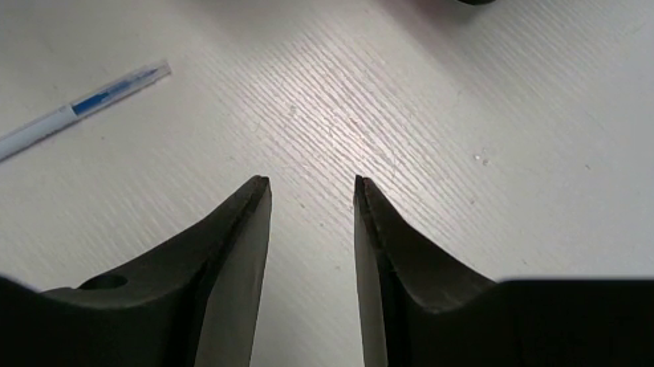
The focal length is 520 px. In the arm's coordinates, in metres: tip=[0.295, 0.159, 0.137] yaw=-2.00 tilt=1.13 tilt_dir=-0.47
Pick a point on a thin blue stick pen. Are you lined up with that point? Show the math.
Thin blue stick pen: at (21, 138)
Where the gripper would land if lowered straight down: (304, 220)
Error right in the picture ≈ -0.145 m
Error up in the picture ≈ 0.039 m
Picture right, in the arm's axes = (cos(yaw), sin(yaw)) = (cos(-2.00), sin(-2.00)) = (-0.416, -0.909)
Picture up, in the arm's axes = (-sin(yaw), cos(yaw)) = (0.909, -0.416)
Move = error right × picture right + error up × picture up = -0.145 × (-0.416, -0.909) + 0.039 × (0.909, -0.416) = (0.096, 0.116) m
New position = tip + move = (0.295, 0.159) + (0.096, 0.116) = (0.391, 0.275) m
Length of the move = √(0.096² + 0.116²) = 0.151 m
Lined up (within 0.02 m)? 0.151 ≥ 0.02, so no
